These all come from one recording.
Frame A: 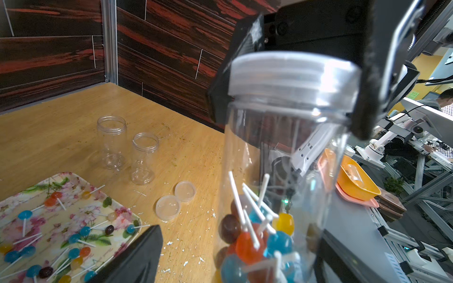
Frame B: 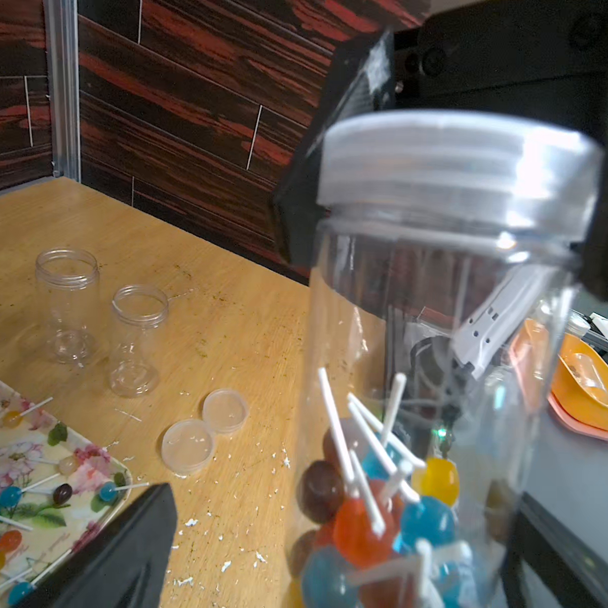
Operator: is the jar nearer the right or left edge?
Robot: left
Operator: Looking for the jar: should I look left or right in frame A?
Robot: left
